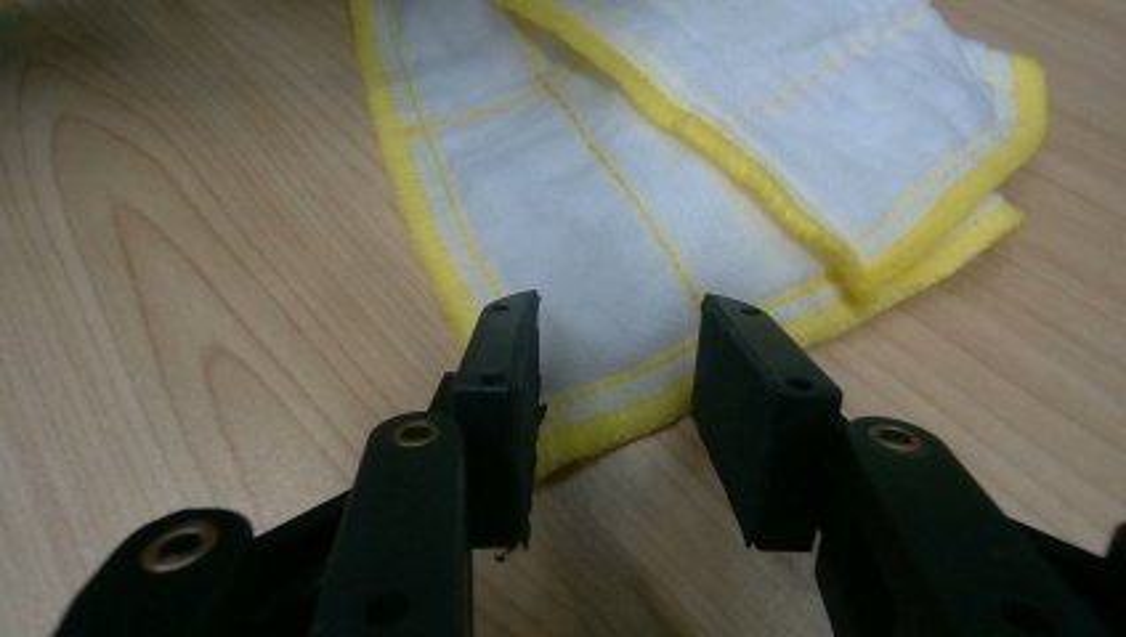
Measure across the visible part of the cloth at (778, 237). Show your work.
Actual size: about 12.9 cm
Opposite edges: (412, 237), (999, 237)
Size in pixels = 999 - 412 = 587 px
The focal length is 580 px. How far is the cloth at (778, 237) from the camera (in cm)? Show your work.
Depth = focal length * actual size / size in pixels = 580 * 12.9 / 587 = 12.7 cm
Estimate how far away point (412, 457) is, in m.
0.063
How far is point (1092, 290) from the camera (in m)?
0.131
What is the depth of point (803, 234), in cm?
11.8
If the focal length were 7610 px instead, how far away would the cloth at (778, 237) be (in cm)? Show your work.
Depth = focal length * actual size / size in pixels = 7610 * 12.9 / 587 = 167.2 cm
